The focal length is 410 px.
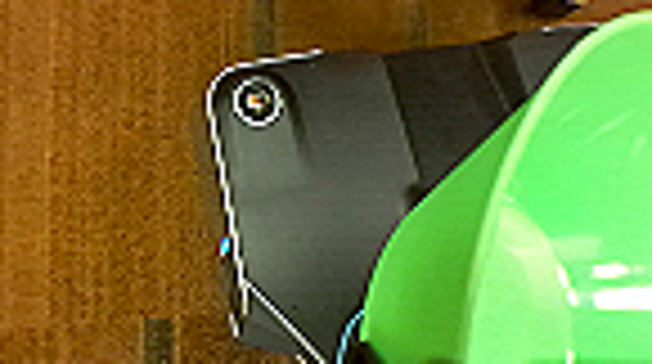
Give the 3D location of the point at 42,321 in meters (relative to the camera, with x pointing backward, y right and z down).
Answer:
(-0.621, -0.448, 0.221)

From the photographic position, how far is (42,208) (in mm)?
641

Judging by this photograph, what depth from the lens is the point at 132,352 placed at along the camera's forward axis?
64.7 cm

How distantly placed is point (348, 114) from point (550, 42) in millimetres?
328

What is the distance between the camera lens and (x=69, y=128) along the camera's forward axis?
66.8 centimetres

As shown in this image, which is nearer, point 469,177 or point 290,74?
point 469,177

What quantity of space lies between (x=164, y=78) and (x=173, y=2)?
0.150 meters

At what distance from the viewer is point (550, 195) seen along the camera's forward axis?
168mm

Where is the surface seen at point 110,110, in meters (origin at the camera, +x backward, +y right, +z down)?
(-0.688, -0.374, -0.125)

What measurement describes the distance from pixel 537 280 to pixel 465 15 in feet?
2.884

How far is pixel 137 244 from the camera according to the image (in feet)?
2.194

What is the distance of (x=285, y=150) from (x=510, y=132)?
13.79 inches

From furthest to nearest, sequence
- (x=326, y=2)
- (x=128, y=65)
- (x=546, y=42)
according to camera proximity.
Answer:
(x=326, y=2) > (x=128, y=65) > (x=546, y=42)

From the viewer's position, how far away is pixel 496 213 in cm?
10.5

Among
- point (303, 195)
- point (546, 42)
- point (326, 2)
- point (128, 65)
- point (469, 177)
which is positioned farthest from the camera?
point (326, 2)

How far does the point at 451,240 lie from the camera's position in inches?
4.57

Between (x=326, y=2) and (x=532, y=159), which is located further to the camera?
(x=326, y=2)

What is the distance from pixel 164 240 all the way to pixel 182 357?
196 mm

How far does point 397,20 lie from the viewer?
2.856 ft

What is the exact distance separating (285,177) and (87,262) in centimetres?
42.1

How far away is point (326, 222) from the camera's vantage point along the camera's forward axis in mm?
446

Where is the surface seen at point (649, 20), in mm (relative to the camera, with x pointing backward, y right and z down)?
(-128, 97, -49)
